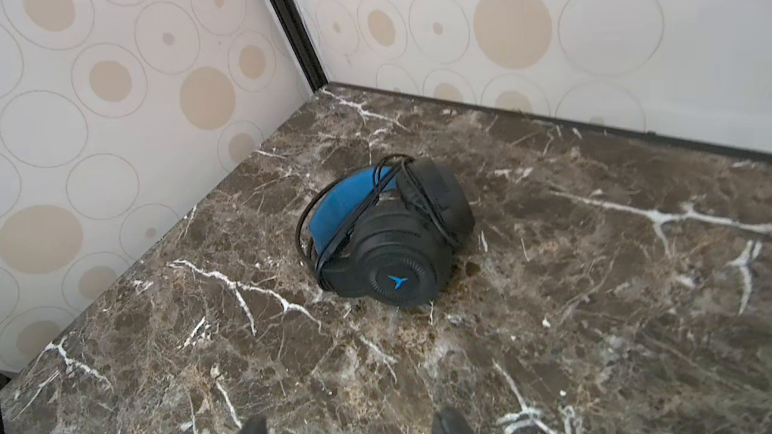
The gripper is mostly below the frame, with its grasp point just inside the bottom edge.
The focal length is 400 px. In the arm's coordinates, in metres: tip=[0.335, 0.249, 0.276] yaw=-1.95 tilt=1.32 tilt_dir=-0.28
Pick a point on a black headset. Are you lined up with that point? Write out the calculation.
Black headset: pixel (388, 241)
Where the gripper would land if lowered vertically: below the image
Offset right in the image ~ -0.025 m
Offset up in the image ~ 0.208 m
Image right, in the arm's axes = (cos(yaw), sin(yaw)) = (cos(-1.95), sin(-1.95)) = (-0.370, -0.929)
Image up, in the arm's axes = (-sin(yaw), cos(yaw)) = (0.929, -0.370)
Move = offset right * image right + offset up * image up = -0.025 * (-0.370, -0.929) + 0.208 * (0.929, -0.370) = (0.202, -0.054) m
Goal = tip + move = (0.335, 0.249) + (0.202, -0.054) = (0.537, 0.195) m
Length of the move = sqrt(0.202**2 + (-0.054)**2) = 0.209 m
Lined up (within 0.02 m)? 0.209 >= 0.02, so no
